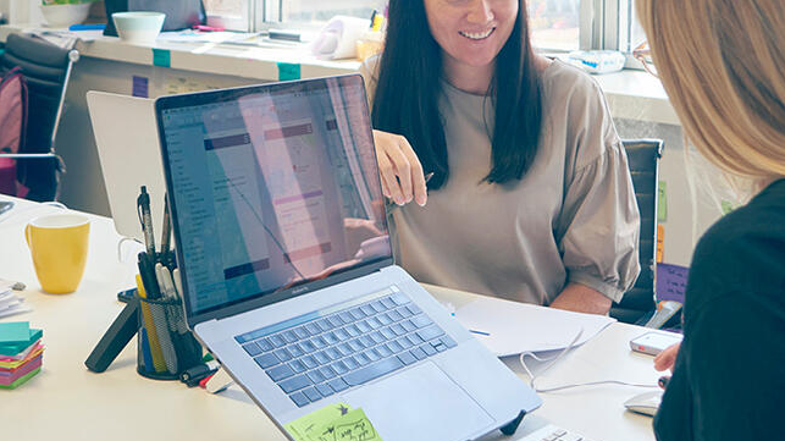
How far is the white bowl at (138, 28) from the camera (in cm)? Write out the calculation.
Edge pixels: (112, 19), (165, 19)
Physical size parallel to the image plane: about 18.8 cm
Apparent size = 165 - 112 = 53 px
Focal length: about 970 px
Distance from the camera = focal length * physical size / apparent size = 970 * 18.8 / 53 = 344.1 cm
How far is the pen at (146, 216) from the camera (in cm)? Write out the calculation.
Edge pixels: (141, 186), (149, 255)
Physical size parallel to the image plane: about 9.1 cm
Apparent size = sqrt((149 - 141)^2 + (255 - 186)^2) = 69 px
Distance from the camera = focal length * physical size / apparent size = 970 * 9.1 / 69 = 127.9 cm
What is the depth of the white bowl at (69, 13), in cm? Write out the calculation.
Edge pixels: (40, 9), (91, 7)
Physical size parallel to the image plane: about 20.2 cm
Apparent size = sqrt((91 - 40)^2 + (9 - 7)^2) = 51 px
Distance from the camera = focal length * physical size / apparent size = 970 * 20.2 / 51 = 384.2 cm
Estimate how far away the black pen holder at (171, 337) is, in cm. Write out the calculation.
Edge pixels: (172, 301), (172, 380)
Physical size parallel to the image plane: about 9.9 cm
Apparent size = 380 - 301 = 79 px
Distance from the camera = focal length * physical size / apparent size = 970 * 9.9 / 79 = 121.6 cm
